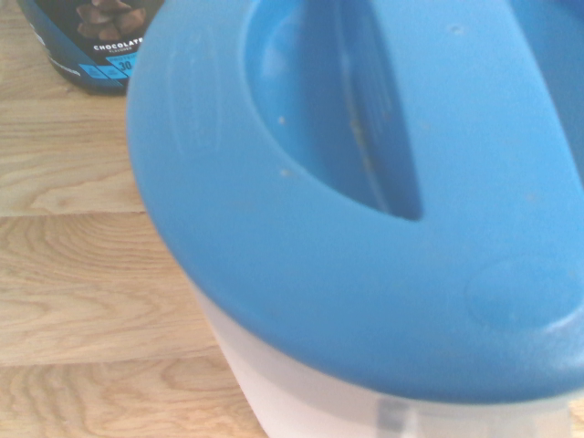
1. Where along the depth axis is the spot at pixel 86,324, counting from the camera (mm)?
303 millimetres
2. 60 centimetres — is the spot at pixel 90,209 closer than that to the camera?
yes
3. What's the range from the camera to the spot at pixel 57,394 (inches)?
11.2 inches
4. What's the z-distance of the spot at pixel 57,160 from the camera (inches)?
13.9 inches
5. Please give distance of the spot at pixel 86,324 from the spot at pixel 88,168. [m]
0.102 metres
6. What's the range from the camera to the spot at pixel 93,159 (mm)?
354 millimetres
